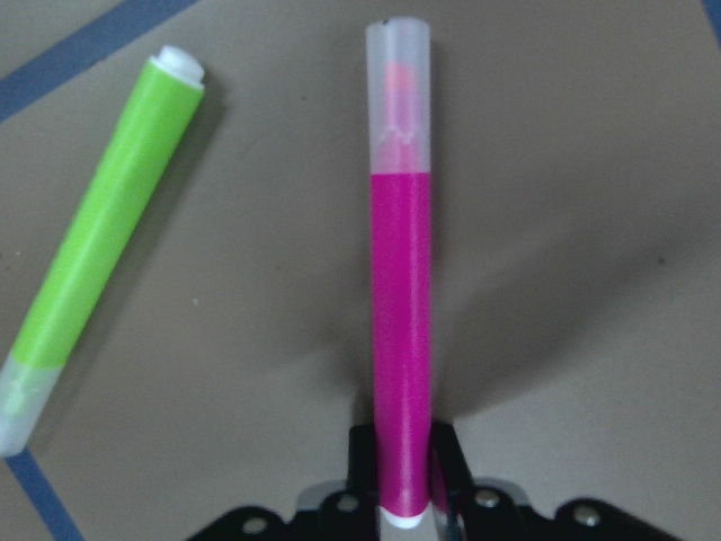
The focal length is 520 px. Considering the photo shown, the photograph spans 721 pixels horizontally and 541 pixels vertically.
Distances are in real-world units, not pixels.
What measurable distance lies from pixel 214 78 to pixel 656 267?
0.127 m

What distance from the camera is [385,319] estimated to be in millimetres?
133

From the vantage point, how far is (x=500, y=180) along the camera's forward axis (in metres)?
0.137

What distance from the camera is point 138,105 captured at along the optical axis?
0.132m

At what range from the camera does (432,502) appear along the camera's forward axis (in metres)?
0.152

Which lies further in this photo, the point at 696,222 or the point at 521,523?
the point at 696,222

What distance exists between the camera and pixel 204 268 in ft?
0.497

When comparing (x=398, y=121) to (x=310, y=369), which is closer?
(x=398, y=121)

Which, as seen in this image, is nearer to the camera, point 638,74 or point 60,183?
point 638,74

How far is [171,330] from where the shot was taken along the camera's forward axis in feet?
0.513

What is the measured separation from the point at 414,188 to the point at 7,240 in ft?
0.408

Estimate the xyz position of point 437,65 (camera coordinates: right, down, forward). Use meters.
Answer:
(0.019, -0.052, 0.134)

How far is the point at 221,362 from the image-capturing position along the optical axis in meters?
0.156

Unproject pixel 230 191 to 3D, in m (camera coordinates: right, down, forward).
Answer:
(-0.037, -0.022, 0.146)

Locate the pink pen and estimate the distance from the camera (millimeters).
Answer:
(402, 337), 132 millimeters

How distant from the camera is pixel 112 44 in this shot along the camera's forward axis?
0.470 feet

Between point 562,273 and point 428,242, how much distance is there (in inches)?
1.50

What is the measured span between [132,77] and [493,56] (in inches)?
3.83

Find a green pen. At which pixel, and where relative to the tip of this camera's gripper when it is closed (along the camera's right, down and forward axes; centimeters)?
(103, 238), offset (-8.2, -6.6, -1.9)
